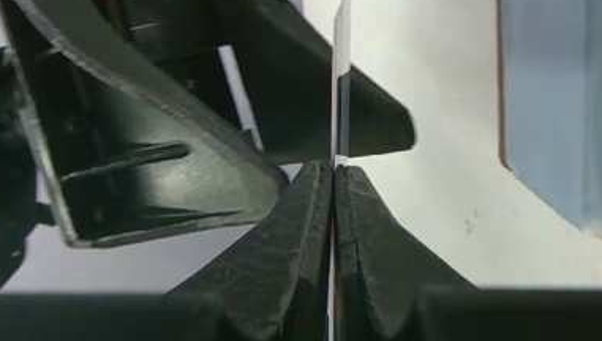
Query: What's the as-the-crow-flies distance from the spot at pixel <553, 13> to the spot at pixel <479, 278>?
(A) 0.664 m
(B) 0.352 m
(C) 0.186 m
Result: (C)
Query: Could you estimate how far the spot at pixel <392, 286> is from the camera?
(A) 0.152 m
(B) 0.081 m
(C) 0.043 m
Result: (B)
Query: Depth order question: does the spot at pixel <451, 136> come after the spot at pixel <54, 8> going away from the camera?
(A) No
(B) Yes
Result: (B)
Query: What's the distance from my viewpoint to the spot at pixel <383, 272>?
(A) 0.086 m
(B) 0.025 m
(C) 0.159 m
(D) 0.047 m
Result: (A)
Query: what's the real distance the spot at pixel <383, 272> to the spot at pixel <198, 5>
(A) 0.198 m
(B) 0.107 m
(C) 0.058 m
(D) 0.031 m
Result: (A)
